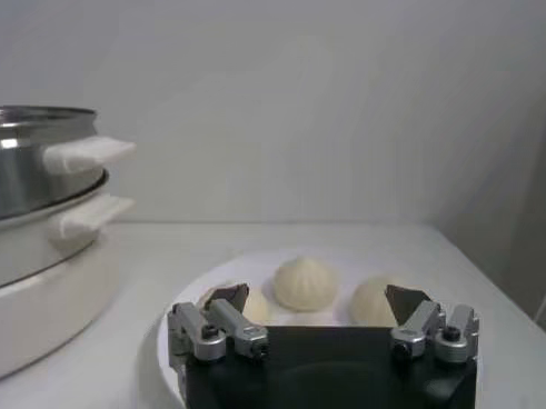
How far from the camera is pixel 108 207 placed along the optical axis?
379 millimetres

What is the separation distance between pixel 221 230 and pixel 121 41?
34.9cm

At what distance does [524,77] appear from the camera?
1.936 feet

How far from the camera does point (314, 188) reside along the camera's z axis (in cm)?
66.6

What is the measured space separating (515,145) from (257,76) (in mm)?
472

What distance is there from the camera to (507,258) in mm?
704

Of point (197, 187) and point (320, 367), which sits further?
point (197, 187)

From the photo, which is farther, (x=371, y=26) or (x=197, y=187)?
(x=197, y=187)

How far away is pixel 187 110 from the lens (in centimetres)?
63.8

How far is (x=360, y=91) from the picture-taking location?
60.8 centimetres

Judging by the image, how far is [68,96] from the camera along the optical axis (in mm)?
644

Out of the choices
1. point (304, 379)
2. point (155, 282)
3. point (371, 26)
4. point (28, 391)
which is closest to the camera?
point (304, 379)

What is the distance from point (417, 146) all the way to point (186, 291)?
1.503ft

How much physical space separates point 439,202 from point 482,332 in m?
0.331

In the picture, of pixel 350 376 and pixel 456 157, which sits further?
pixel 456 157

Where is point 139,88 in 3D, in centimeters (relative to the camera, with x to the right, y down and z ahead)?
(-22.1, -19.4, 63.4)

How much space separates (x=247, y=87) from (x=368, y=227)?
0.328 meters

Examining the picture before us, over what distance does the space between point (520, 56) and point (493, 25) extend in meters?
0.072

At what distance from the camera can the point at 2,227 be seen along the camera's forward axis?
30.3cm

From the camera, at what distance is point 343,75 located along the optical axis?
0.601m

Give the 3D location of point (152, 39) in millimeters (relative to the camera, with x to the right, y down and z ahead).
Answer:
(-192, -266, 611)

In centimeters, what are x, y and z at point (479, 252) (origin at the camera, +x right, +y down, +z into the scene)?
(41.2, 9.6, 70.1)

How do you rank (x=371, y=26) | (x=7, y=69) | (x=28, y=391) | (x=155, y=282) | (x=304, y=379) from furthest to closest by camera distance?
1. (x=7, y=69)
2. (x=371, y=26)
3. (x=155, y=282)
4. (x=28, y=391)
5. (x=304, y=379)
